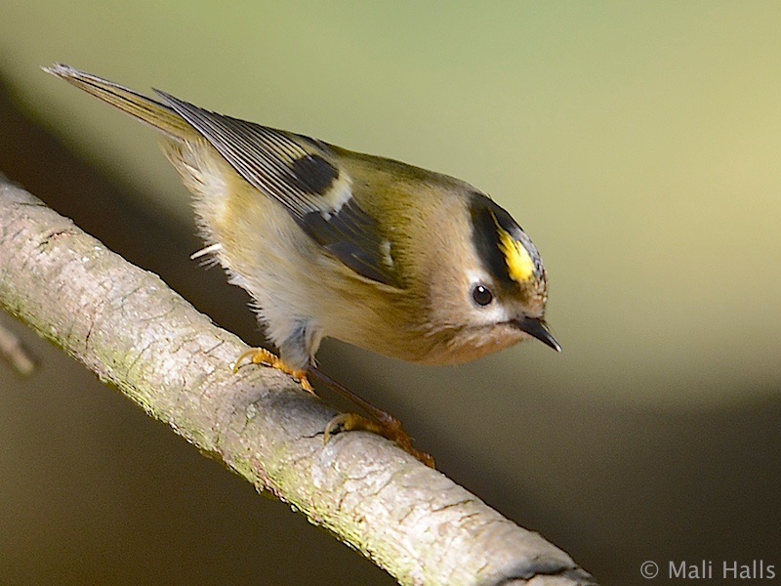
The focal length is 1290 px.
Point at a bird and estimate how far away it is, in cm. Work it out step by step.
Location: (345, 243)
Opposite edges: (44, 67), (559, 349)
Span in the image = sqrt((559 - 44)**2 + (349 - 67)**2) = 587 px
True span ~ 8.5 cm
Distance = focal length * true span / span in the image = 1290 * 8.5 / 587 = 18.7 cm
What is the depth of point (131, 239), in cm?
22.9
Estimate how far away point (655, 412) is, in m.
0.21
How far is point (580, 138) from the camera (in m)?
0.20
